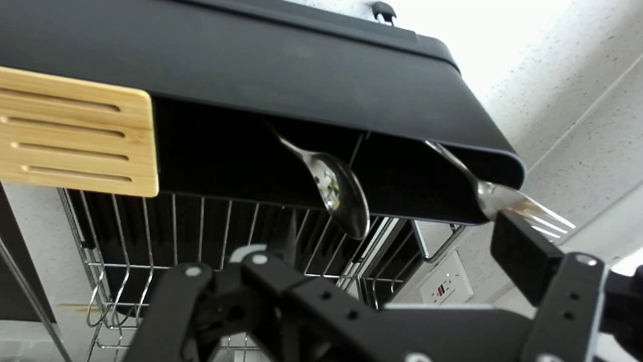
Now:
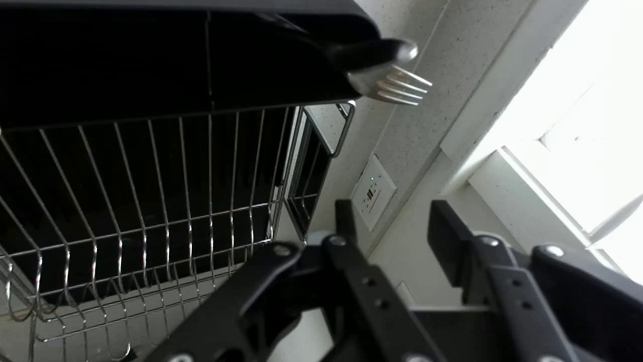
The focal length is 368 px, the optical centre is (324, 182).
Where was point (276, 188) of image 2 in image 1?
[351, 264]
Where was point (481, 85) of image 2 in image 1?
[601, 219]
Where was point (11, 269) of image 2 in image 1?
[101, 278]
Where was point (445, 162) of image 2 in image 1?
hidden
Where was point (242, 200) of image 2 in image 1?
[318, 266]
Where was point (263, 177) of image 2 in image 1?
[342, 252]
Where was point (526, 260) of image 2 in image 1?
on the gripper
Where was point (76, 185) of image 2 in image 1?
[181, 221]
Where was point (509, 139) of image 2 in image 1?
hidden
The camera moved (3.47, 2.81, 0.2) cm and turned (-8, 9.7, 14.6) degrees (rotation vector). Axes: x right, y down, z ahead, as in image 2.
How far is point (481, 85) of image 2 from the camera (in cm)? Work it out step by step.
In image 1: (601, 219)
Lens distortion: small
Without the rotation = (601, 219) rotated by (8, -9.7, -14.6) degrees = (510, 110)
Shift in x = 510 − 481 = 29 px
Pixels from centre = 510 − 324 = 186 px
Depth = (focal length × move right − pixels from centre × move ahead) / shift = (368 × 3.47 − 186 × 0.2) / 29 = (1276.96 − 37.2) / 29 = 1239.76 / 29 = 42.8 cm
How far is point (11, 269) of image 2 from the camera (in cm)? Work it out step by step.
In image 1: (101, 278)
Lens distortion: small
Without the rotation = (101, 278) rotated by (8, -9.7, -14.6) degrees = (46, 298)
Shift in x = 46 − 11 = 35 px
Pixels from centre = 46 − 324 = -278 px
Depth = (focal length × move right − pixels from centre × move ahead) / shift = (368 × 3.47 − (-278) × 0.2) / 35 = (1276.96 − (-55.6)) / 35 = 1332.56 / 35 = 38.1 cm
